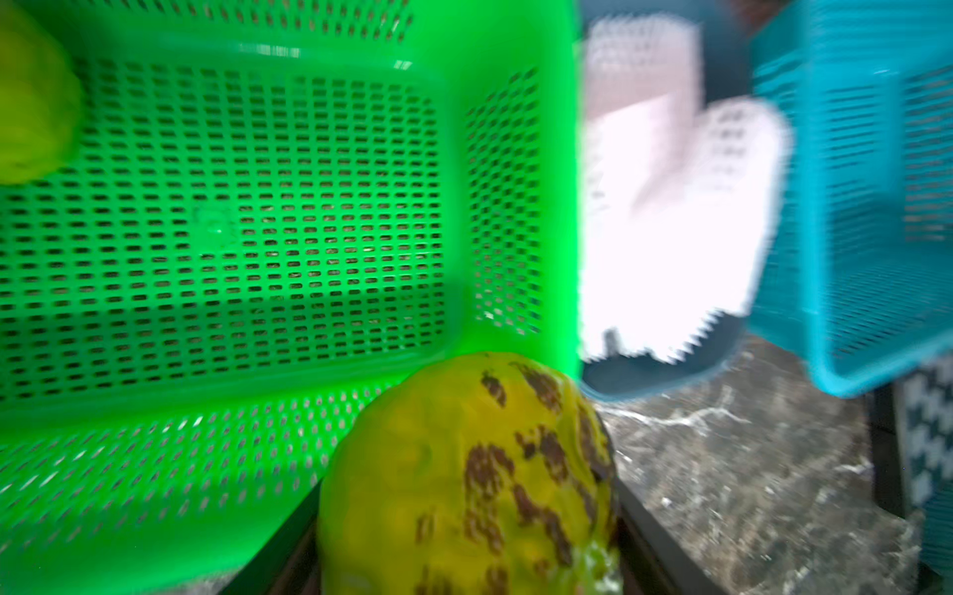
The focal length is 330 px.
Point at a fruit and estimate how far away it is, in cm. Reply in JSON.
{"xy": [468, 501], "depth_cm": 5.5}
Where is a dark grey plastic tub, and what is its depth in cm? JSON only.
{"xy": [620, 379], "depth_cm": 23.3}
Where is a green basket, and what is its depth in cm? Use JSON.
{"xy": [303, 226], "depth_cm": 21.4}
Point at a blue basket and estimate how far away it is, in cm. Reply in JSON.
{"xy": [851, 60], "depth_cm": 32.3}
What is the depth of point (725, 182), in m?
0.193
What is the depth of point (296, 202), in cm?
21.1
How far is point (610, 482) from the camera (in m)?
0.065
